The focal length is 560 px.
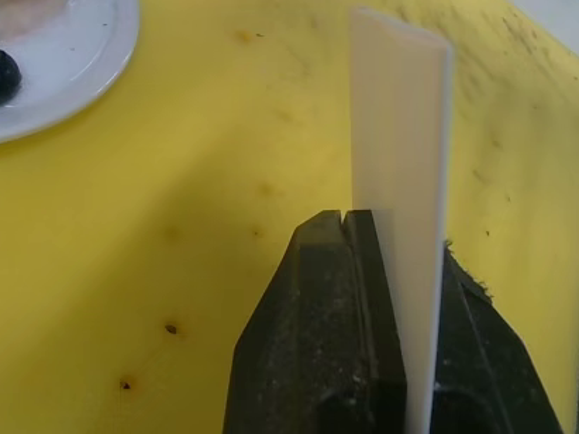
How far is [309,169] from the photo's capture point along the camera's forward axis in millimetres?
172

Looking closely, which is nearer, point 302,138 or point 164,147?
point 164,147

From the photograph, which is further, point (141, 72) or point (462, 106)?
point (462, 106)

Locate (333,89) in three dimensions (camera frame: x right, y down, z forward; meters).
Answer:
(0.016, -0.047, 0.202)

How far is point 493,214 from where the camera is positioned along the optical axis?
8.16 inches

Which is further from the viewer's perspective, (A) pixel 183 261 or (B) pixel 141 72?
(B) pixel 141 72

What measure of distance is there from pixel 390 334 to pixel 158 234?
81 mm

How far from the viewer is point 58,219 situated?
12.3 cm

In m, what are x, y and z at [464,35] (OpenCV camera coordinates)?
(0.095, -0.098, 0.291)

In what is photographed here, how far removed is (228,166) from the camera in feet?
0.513

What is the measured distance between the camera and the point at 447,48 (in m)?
0.052

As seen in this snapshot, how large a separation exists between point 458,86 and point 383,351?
0.216m

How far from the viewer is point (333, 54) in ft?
0.707

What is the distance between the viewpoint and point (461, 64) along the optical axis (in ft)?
0.881

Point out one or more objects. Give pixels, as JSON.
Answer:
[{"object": "matchbox", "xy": [399, 200]}]

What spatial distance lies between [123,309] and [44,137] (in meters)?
0.048

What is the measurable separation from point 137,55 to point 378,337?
0.129 meters

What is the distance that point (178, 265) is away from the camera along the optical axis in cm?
13.0
